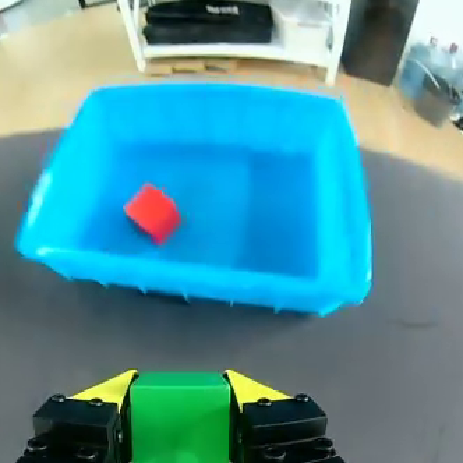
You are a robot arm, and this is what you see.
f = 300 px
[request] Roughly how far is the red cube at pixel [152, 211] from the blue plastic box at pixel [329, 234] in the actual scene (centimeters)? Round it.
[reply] 14 cm
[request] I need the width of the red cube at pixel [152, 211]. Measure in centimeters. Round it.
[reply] 4 cm
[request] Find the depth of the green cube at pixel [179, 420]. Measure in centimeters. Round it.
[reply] 9 cm
